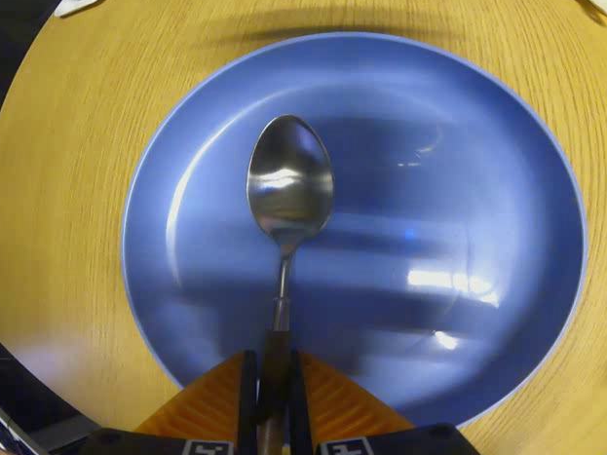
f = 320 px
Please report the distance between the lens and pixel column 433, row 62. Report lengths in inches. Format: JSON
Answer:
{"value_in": 4.5}
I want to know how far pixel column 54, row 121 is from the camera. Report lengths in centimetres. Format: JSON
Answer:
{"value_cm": 21.3}
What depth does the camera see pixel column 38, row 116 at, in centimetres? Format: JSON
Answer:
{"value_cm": 22.3}
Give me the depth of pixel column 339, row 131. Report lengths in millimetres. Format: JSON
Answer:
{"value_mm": 143}
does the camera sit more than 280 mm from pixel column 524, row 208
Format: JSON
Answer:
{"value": false}
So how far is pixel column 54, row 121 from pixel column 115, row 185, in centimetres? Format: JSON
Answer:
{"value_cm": 13.4}
